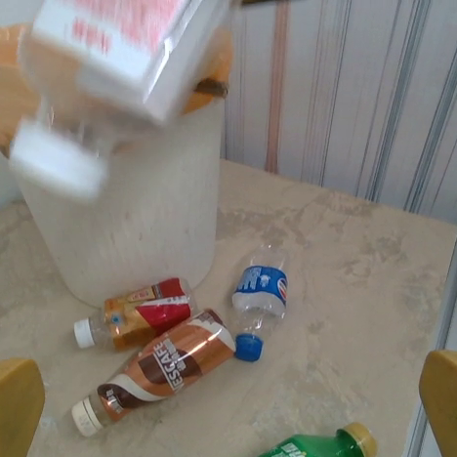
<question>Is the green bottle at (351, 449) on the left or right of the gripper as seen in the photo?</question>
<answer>Right, judging by the image.</answer>
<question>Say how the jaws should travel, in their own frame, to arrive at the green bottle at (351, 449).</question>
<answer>You'd move 10.2 cm right, 22.4 cm down and 13.1 cm forward.</answer>
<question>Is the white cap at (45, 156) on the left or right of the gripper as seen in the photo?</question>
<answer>Left, judging by the image.</answer>
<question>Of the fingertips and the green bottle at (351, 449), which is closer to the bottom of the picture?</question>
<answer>The green bottle at (351, 449) is nearer the bottom of the picture than the fingertips.</answer>
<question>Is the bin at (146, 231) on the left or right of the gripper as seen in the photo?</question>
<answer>Left, judging by the image.</answer>
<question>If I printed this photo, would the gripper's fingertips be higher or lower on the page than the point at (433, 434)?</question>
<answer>The gripper's fingertips are higher in the photo.</answer>
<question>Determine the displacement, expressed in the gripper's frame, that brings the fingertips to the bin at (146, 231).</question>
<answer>The fingertips will meet the bin at (146, 231) after a gripper-frame move of 8.5 cm left, 10.6 cm down and 29.4 cm forward.</answer>
